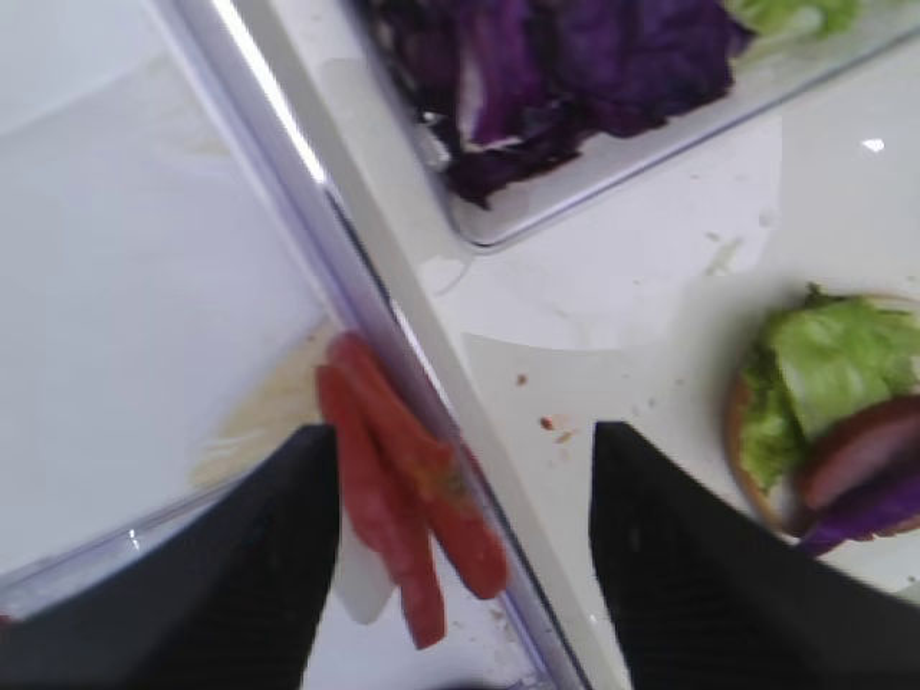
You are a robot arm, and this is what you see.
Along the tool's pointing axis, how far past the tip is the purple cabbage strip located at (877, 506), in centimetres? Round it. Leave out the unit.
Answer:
9
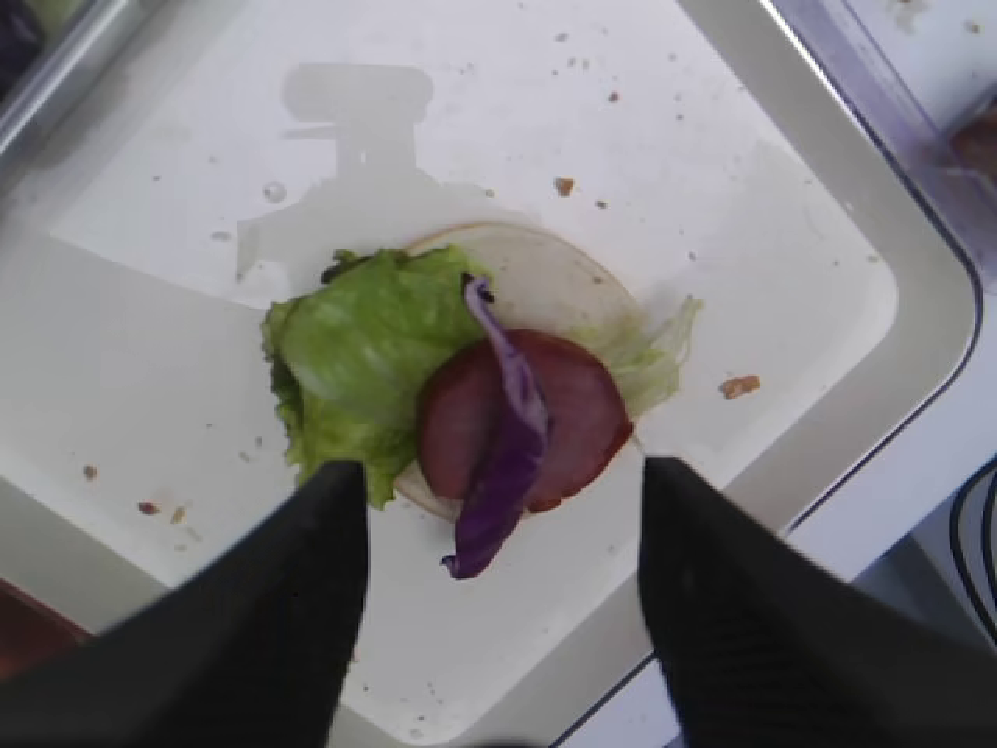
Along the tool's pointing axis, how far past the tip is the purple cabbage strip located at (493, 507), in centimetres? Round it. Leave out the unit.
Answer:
7
